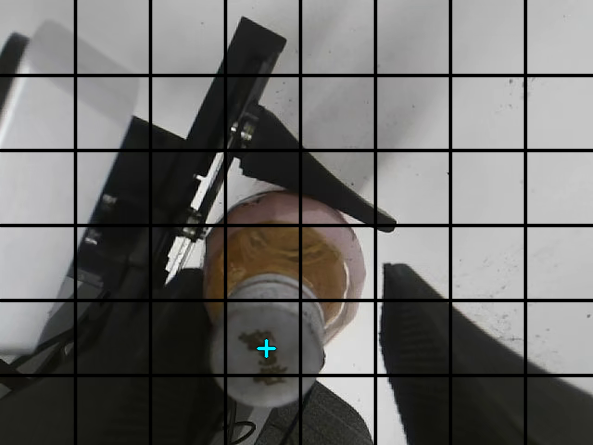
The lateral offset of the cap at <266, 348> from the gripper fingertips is 0.7 centimeters left.
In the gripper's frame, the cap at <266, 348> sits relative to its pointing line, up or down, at 0.6 centimeters down.
